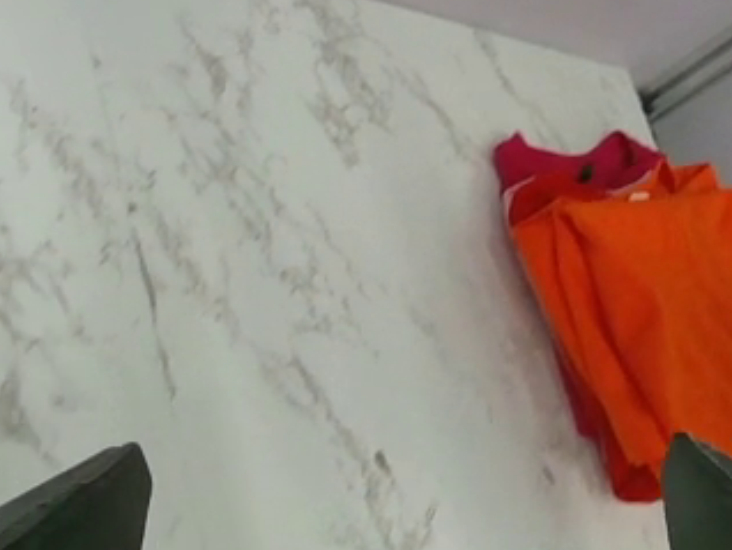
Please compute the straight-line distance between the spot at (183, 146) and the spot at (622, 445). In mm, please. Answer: around 301 millimetres
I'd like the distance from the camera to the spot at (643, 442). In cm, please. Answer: around 51.7 centimetres
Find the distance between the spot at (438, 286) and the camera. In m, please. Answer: around 0.557 metres
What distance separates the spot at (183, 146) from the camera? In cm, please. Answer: around 48.6 centimetres
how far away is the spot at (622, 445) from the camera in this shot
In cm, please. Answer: around 52.2 centimetres
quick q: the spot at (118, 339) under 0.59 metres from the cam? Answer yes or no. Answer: yes
